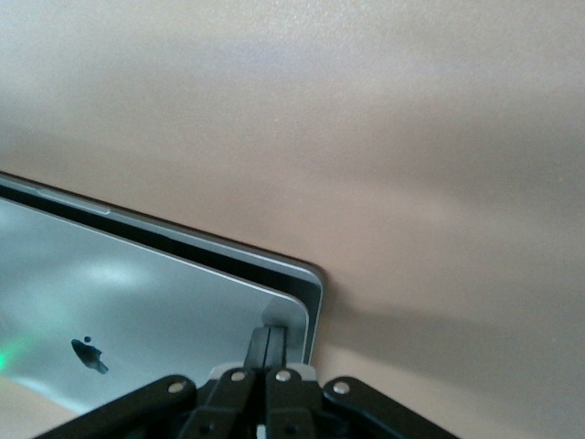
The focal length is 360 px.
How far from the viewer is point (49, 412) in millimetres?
324

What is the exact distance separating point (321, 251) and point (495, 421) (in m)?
0.120

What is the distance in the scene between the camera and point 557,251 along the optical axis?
133mm

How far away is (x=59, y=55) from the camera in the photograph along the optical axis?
0.177 meters

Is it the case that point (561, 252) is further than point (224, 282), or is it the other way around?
point (224, 282)

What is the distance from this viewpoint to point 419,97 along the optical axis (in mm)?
130

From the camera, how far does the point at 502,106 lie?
0.122 metres

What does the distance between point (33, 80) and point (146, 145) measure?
76 mm

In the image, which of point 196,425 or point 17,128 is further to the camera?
point 17,128

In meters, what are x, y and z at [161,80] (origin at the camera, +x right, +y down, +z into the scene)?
(-0.062, -0.065, 0.163)

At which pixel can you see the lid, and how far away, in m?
[138, 312], 0.200 m

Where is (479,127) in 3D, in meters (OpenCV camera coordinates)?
(0.067, -0.034, 0.127)

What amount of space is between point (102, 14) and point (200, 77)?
0.056 meters

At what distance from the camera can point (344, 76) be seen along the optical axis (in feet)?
0.445

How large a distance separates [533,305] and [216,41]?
171mm

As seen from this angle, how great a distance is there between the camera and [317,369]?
19.9 centimetres

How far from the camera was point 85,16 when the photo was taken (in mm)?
164

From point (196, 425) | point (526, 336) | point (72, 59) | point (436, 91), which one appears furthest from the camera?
point (72, 59)
